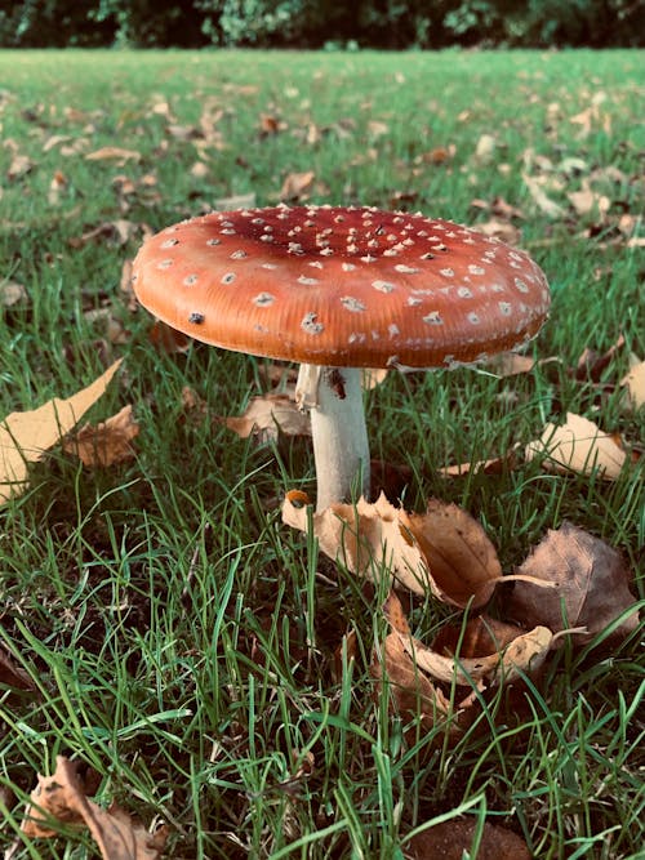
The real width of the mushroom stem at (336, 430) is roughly 0.021 metres.
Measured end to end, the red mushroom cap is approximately 0.135 metres.
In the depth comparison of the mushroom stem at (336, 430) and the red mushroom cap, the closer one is the red mushroom cap.
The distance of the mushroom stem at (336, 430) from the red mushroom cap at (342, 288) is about 0.094 metres.
